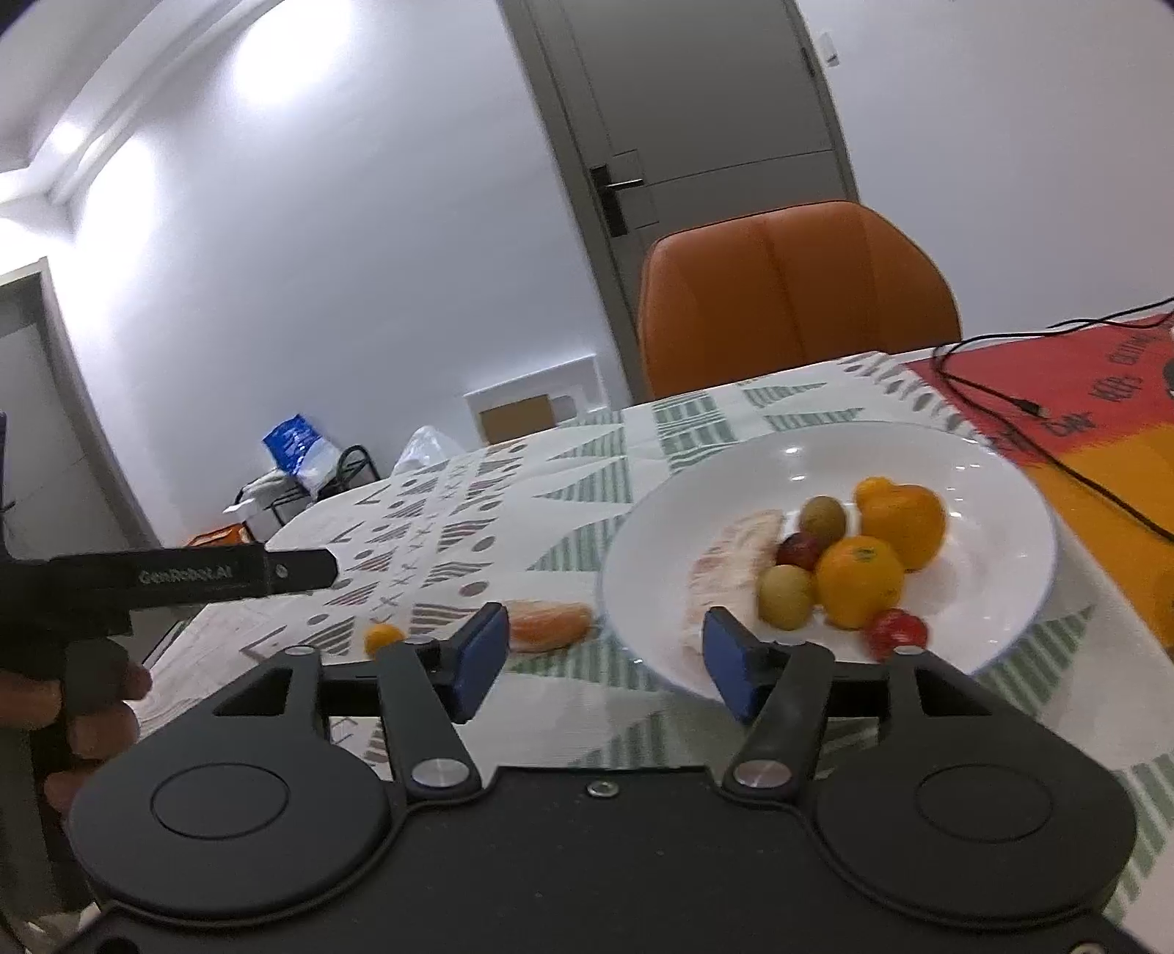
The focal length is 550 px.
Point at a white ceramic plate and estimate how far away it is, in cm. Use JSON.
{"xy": [975, 468], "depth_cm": 22.6}
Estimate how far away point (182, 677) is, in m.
0.327
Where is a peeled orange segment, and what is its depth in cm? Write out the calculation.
Pixel: (548, 625)
Endpoints: (548, 651), (550, 601)
Span in pixels = sqrt((550 - 548)^2 + (651 - 601)^2) = 50 px
Physical span: about 2.5 cm
Distance = focal length * physical span / span in pixels = 550 * 2.5 / 50 = 27.5 cm
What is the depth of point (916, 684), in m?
0.072
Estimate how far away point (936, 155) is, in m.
0.891
